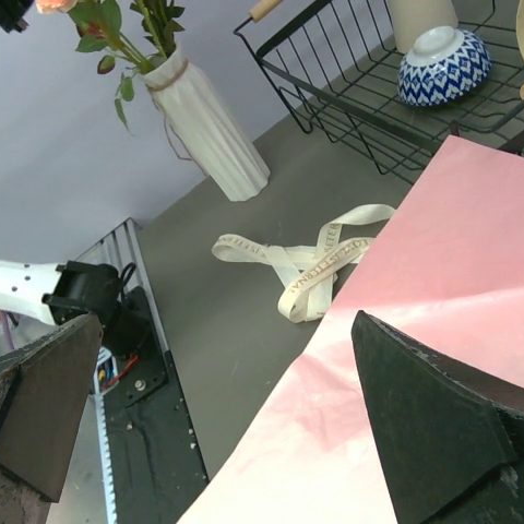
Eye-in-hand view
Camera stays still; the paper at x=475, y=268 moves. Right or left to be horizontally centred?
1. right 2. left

2

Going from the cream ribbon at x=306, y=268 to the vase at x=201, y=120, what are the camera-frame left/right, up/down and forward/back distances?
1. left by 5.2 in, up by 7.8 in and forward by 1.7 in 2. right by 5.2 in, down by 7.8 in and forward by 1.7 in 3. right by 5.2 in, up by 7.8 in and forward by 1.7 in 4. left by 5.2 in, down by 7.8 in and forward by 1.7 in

1

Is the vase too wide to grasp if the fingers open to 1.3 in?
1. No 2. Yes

2

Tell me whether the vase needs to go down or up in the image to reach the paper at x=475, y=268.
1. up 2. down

2

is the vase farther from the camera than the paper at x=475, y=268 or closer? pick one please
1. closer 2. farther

2

